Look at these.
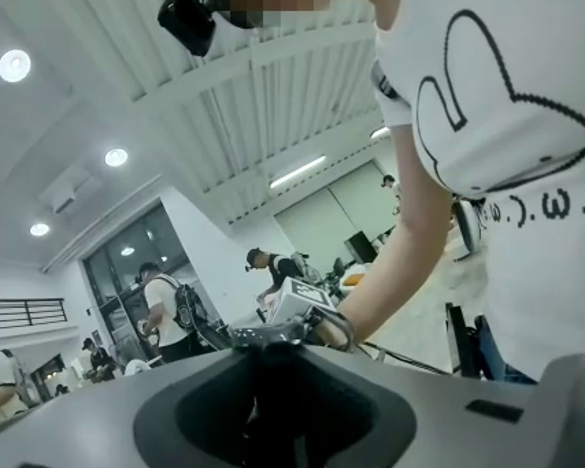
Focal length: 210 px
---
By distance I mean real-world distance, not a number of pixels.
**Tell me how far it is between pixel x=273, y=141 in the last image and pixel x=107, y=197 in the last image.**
4.3 m

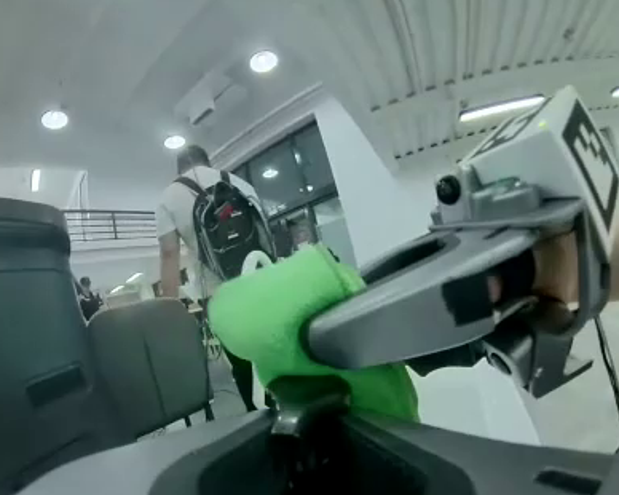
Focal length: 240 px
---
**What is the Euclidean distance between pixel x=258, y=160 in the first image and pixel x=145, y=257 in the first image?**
4.0 m

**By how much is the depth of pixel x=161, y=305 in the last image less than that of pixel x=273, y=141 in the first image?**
2.4 m

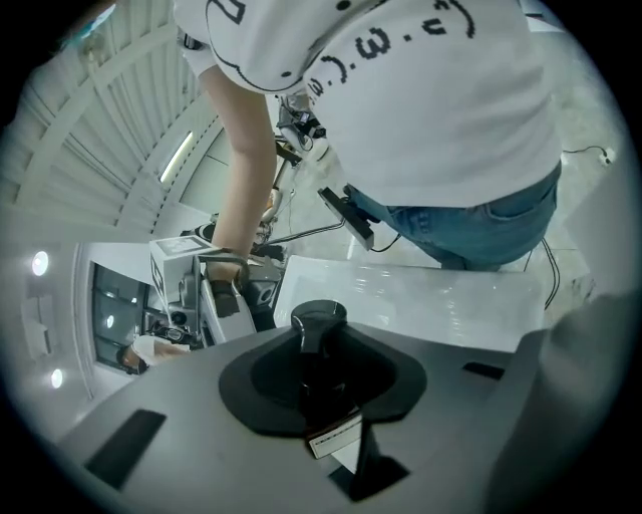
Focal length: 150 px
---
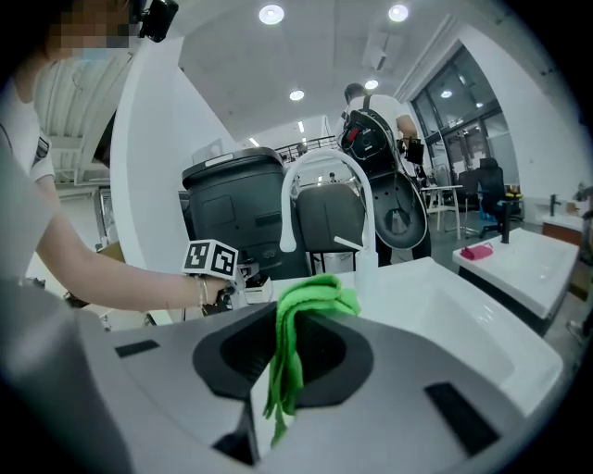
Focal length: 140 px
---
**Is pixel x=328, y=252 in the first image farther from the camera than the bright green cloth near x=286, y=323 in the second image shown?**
Yes

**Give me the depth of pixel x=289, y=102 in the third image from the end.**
4.8 m

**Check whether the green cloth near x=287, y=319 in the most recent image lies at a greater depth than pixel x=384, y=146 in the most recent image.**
No

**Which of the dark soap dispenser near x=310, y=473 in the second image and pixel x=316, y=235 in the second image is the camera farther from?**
Pixel x=316, y=235 in the second image

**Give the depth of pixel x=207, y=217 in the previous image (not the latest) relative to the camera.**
3.7 m

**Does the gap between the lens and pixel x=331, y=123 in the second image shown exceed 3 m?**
Yes

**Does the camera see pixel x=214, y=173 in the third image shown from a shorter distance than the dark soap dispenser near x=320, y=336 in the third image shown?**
No

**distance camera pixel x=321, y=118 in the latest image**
4.6 m

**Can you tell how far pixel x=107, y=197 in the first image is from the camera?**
3.9 m

